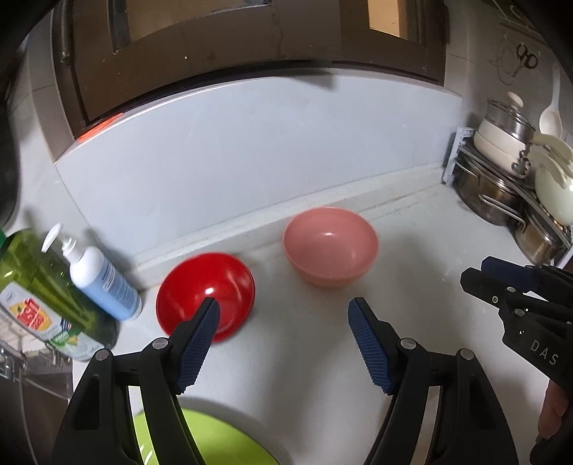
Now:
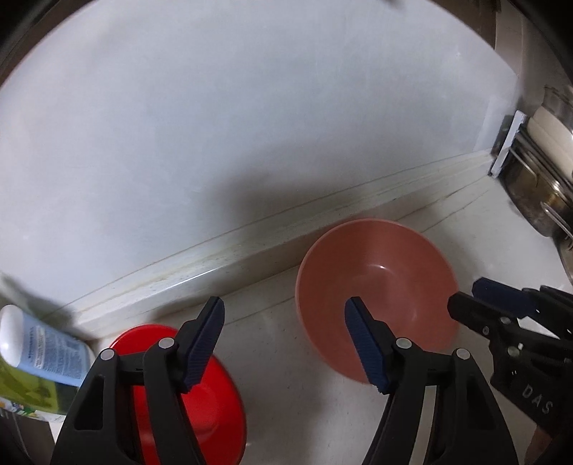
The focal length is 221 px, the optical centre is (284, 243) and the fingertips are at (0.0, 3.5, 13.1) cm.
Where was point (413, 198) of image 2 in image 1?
[372, 196]
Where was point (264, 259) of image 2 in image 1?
[267, 230]
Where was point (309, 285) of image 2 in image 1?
[291, 244]
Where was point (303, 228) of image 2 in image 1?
[291, 212]
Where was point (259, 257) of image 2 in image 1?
[264, 228]
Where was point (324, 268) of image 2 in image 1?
[300, 231]
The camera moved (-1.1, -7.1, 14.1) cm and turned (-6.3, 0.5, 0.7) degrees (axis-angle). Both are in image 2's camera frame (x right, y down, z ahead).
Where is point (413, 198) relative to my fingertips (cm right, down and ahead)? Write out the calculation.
In image 1: (372, 196)
Lens distortion: too large to triangulate
Depth by eye ≈ 21.9 cm
Right of the camera ≈ 14.9 cm
Down from the camera ≈ -5.2 cm
Offset = (right, down, depth) - fingertips = (14.9, -5.2, 21.9) - (0.0, 3.5, 13.1) = (14.9, -8.7, 8.8) cm
Between the fingers? no
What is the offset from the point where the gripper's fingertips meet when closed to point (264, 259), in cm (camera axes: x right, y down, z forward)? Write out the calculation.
In image 1: (267, 230)
Lens distortion: small
With the camera's turn undone = (267, 230) rotated by (6.3, -0.5, -0.7) degrees = (265, 206)
Disparity in y = 206 - 259 = -53 px
Pixels from centre = 206 - 243 = -37 px
Depth = (focal length * move down - pixels from centre * move ahead) / disparity = (221 * (-7.1) - (-37) * 14.1) / (-53) = (-1569.1 - (-521.7)) / (-53) = -1047.4 / (-53) = 19.8 cm
Right of the camera = (x - centre x) * depth / focal length = (264 - 284) * 19.8 / 221 = -1.8 cm
Down from the camera = (y - centre y) * depth / focal length = (259 - 243) * 19.8 / 221 = 1.4 cm
Offset = (right, down, depth) - fingertips = (-1.8, 1.4, 19.8) - (0.0, 3.5, 13.1) = (-1.8, -2.1, 6.7) cm
Between the fingers? no
